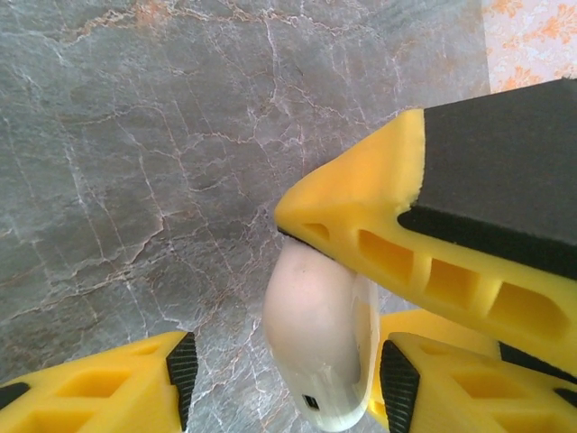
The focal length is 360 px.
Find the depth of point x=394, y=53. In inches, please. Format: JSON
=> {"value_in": 11.0}
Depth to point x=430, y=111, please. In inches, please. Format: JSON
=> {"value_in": 3.0}
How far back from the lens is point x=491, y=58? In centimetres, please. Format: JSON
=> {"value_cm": 59.5}
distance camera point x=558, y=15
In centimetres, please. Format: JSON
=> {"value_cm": 53.5}
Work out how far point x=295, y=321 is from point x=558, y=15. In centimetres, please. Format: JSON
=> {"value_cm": 70.1}
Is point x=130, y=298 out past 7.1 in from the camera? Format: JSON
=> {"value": false}
